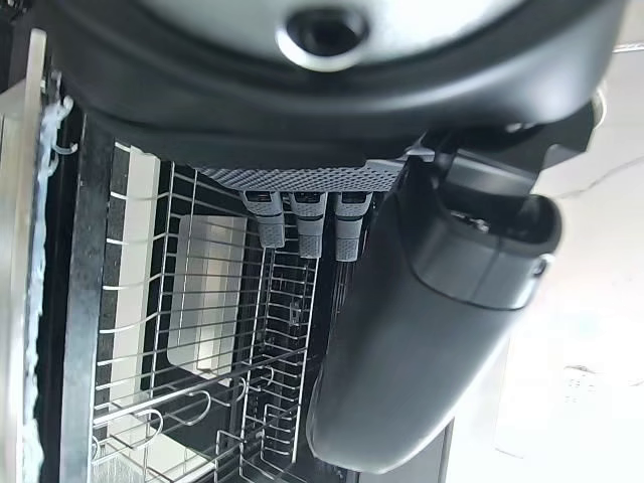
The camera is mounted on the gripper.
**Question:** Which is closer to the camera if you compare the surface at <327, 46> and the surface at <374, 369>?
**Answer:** The surface at <327, 46>, it seems.

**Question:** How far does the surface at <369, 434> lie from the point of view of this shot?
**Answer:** The depth is 81 mm.

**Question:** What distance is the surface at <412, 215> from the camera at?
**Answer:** I'd say 61 mm.

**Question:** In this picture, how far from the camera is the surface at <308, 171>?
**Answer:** About 94 mm.

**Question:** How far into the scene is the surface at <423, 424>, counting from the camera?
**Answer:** Maybe 76 mm.

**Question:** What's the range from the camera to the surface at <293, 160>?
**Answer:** It's 67 mm away.

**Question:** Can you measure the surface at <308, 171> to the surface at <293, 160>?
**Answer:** I get 27 mm.

